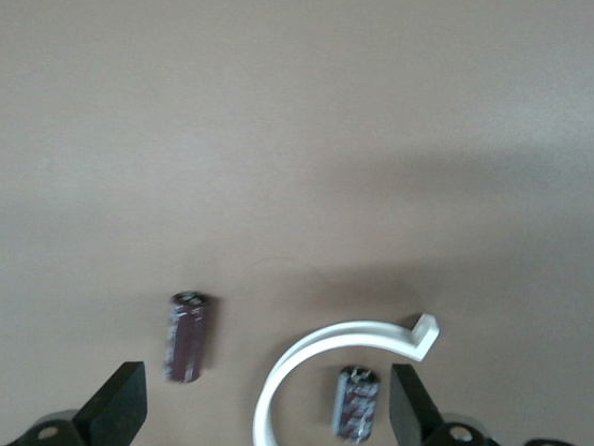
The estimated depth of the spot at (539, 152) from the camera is 29 cm.
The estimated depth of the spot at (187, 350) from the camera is 30 cm.
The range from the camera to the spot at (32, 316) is 34 cm.
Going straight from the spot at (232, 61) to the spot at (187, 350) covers 21 cm.
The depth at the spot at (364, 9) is 29 cm.
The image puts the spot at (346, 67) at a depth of 29 cm.
